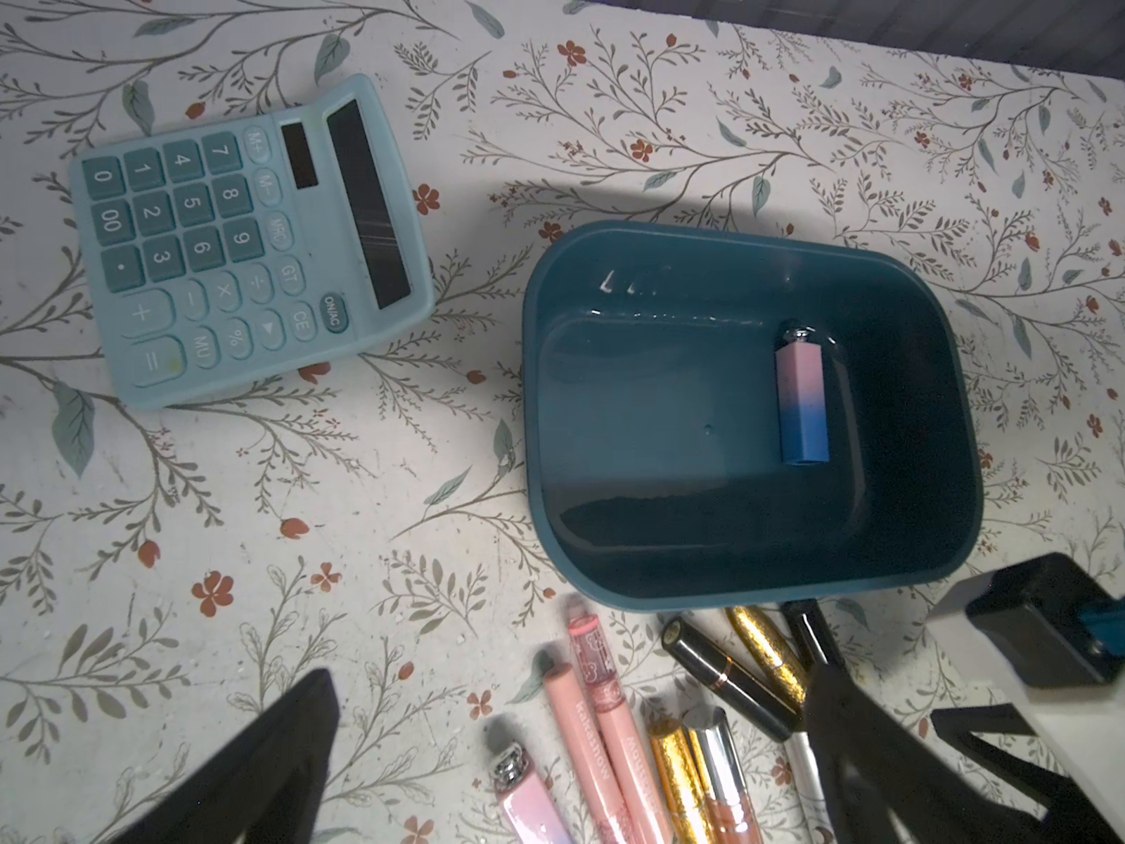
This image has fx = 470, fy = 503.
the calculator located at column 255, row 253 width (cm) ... 15
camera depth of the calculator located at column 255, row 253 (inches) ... 9
